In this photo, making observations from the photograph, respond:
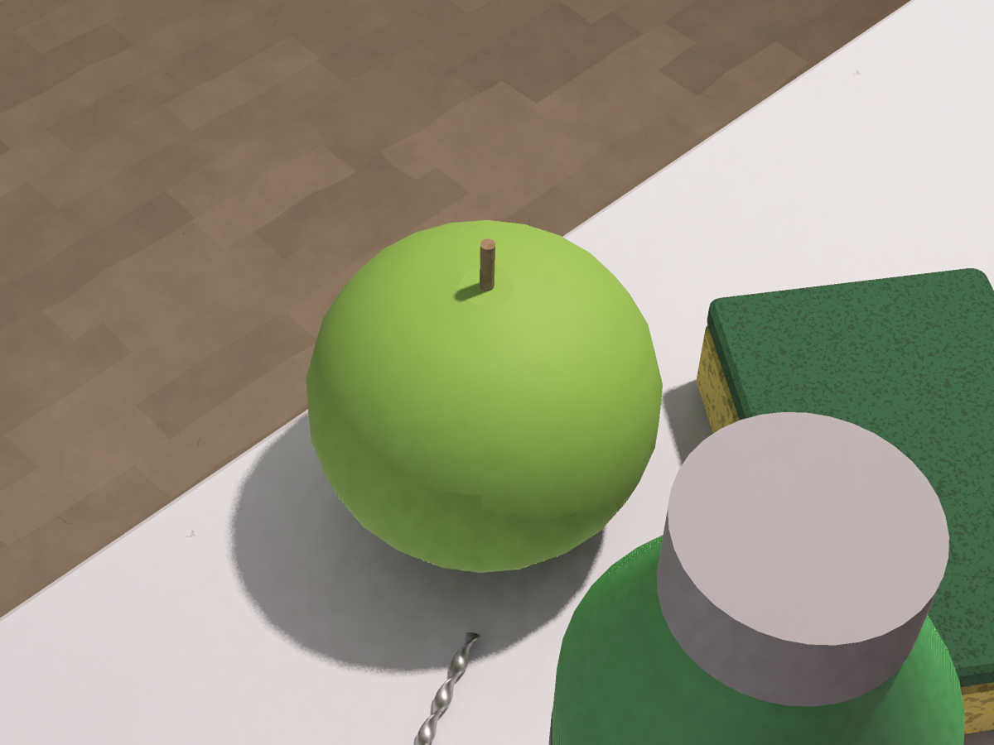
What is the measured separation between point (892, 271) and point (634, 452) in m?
0.106

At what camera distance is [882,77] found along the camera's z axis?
411 millimetres

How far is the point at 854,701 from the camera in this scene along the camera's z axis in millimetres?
186

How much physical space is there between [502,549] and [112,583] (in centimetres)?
7.8

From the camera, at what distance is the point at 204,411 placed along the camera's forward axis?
1.498 metres

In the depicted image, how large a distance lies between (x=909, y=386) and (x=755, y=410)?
0.099 feet

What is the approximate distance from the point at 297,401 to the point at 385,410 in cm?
123.7

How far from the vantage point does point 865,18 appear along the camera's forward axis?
6.105ft

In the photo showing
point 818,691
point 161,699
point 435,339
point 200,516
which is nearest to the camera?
point 818,691

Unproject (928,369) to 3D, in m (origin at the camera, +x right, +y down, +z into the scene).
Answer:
(0.081, -0.001, 0.320)

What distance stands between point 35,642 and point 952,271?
18.9 cm

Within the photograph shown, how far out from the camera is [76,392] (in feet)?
4.950

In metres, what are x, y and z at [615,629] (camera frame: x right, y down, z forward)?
(0.014, 0.030, 0.201)

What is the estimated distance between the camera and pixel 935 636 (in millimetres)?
205

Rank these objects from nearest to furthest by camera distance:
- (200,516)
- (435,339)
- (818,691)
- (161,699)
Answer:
(818,691) → (435,339) → (161,699) → (200,516)

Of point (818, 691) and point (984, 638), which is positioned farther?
point (984, 638)

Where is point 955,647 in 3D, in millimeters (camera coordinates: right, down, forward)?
(76, 46, 282)

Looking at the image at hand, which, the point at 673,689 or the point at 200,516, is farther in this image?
the point at 200,516

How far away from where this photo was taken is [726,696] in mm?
186

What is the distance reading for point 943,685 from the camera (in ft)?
0.661

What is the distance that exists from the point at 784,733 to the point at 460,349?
109mm

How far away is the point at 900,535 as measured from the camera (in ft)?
0.593

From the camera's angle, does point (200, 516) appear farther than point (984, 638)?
Yes
